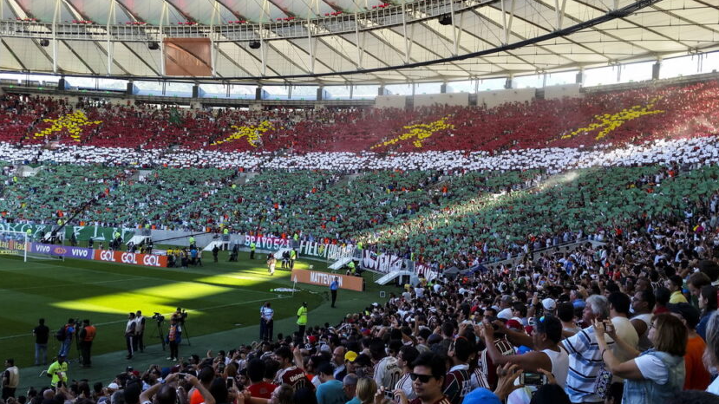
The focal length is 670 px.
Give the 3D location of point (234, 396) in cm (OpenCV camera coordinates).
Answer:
(-136, 212, 734)

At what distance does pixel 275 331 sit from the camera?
865 inches

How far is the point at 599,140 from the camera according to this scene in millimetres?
45420

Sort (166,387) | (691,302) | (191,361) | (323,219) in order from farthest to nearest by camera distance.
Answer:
(323,219)
(191,361)
(691,302)
(166,387)

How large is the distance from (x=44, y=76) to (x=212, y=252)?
41958 mm

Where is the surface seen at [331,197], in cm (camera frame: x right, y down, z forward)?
(-197, -34, 4804)

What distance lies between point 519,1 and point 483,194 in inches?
495

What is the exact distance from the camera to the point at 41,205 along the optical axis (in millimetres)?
50192

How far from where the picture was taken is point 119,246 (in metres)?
41.2

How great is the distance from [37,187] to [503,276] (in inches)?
1735

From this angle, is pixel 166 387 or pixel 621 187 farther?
pixel 621 187

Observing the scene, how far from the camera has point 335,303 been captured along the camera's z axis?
87.7 feet

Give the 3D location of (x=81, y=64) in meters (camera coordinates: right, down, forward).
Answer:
(-27.33, -13.52, 66.67)

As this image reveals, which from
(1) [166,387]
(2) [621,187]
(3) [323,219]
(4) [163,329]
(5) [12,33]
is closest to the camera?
(1) [166,387]

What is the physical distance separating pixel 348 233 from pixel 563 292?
26.7 meters

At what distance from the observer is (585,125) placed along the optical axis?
49.5 metres

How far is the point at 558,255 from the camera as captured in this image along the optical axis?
25.7 m

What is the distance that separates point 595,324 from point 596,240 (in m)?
24.5

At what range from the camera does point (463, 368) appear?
20.4 feet

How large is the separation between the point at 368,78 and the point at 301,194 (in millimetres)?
19152

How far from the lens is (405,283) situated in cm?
3159

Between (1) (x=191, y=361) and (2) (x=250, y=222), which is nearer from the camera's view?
(1) (x=191, y=361)

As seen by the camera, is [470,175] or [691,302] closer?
[691,302]
